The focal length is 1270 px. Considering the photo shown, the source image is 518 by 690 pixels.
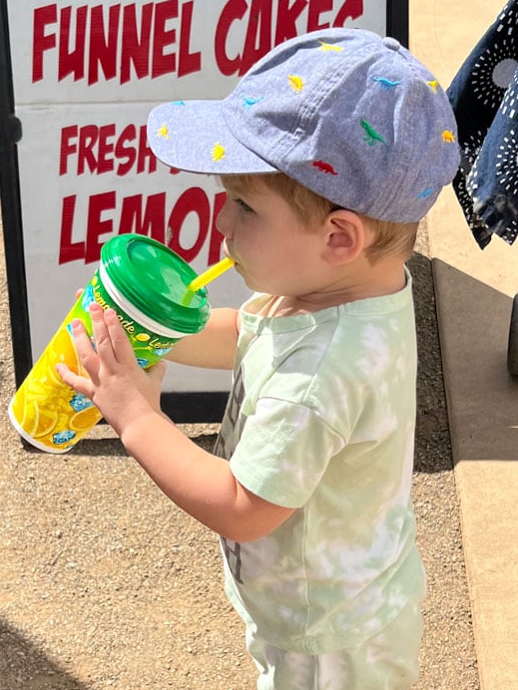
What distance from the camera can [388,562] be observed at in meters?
1.75

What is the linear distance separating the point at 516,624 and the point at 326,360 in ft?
4.30

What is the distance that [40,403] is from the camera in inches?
78.9

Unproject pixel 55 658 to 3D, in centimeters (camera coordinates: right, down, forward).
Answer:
(-43, 66, 265)

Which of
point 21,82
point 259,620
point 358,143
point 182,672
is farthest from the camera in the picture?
point 21,82

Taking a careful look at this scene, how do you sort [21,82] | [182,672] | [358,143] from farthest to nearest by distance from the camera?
[21,82], [182,672], [358,143]

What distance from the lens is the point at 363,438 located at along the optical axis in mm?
1621

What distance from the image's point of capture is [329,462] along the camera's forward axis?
165cm

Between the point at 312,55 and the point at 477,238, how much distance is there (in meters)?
0.88

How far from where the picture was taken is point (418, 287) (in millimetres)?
3937

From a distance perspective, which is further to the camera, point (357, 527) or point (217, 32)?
point (217, 32)

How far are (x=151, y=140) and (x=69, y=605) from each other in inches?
57.8

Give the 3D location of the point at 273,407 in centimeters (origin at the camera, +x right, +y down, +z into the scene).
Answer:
(2, 8, 155)

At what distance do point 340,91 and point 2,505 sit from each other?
1900mm

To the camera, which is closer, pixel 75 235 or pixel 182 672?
pixel 182 672

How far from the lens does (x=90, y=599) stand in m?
2.81

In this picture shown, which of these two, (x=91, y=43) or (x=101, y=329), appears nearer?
(x=101, y=329)

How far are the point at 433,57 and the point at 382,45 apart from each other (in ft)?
13.5

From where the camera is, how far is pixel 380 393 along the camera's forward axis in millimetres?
1602

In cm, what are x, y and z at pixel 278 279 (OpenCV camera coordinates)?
(2, -8, 161)

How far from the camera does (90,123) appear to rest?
310cm

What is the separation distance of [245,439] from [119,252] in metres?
0.33

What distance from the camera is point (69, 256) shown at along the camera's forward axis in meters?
3.19
